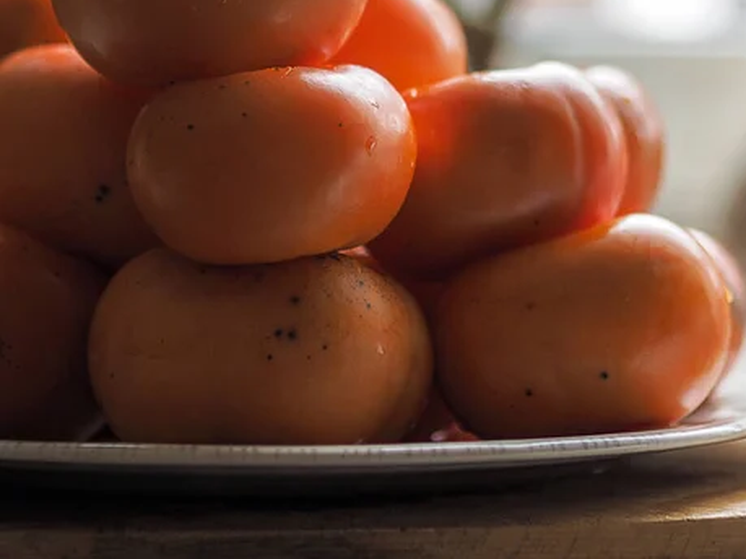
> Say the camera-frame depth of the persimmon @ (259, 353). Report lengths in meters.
0.565 m
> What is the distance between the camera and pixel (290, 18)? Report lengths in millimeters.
577 mm
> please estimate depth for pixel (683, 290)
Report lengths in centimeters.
59.3 cm
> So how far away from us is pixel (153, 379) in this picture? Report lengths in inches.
22.4 in
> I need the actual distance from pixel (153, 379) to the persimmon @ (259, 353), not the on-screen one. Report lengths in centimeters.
2.4 cm
